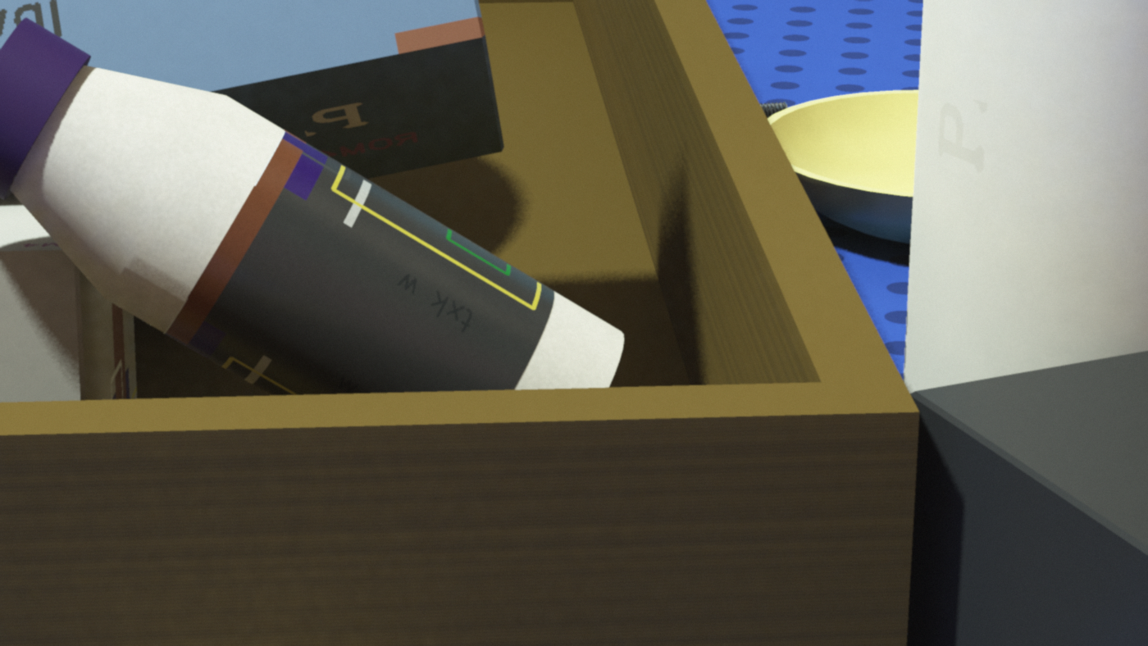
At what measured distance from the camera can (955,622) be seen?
1.392 ft

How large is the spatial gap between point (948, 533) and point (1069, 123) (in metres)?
0.079

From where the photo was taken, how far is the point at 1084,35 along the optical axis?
441 mm

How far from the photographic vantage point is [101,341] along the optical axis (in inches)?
19.32

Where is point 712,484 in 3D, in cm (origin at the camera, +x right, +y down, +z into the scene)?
(2.2, 2.6, 41.0)

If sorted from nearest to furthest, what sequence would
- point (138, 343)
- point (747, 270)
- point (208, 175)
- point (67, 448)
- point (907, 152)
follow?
point (67, 448) < point (208, 175) < point (747, 270) < point (138, 343) < point (907, 152)

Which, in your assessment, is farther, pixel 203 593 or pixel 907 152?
pixel 907 152

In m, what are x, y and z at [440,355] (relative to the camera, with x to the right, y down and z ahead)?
(-0.023, 0.006, 0.442)

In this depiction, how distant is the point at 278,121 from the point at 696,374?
0.411ft

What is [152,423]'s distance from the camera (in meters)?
0.403

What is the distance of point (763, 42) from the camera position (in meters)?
0.934

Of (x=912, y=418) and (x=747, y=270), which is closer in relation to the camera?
(x=912, y=418)

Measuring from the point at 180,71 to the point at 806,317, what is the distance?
14.4cm

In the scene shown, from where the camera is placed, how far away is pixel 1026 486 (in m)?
0.398

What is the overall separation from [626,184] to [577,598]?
355mm

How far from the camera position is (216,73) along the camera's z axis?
20.03 inches

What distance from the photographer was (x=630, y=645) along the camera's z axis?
419 millimetres
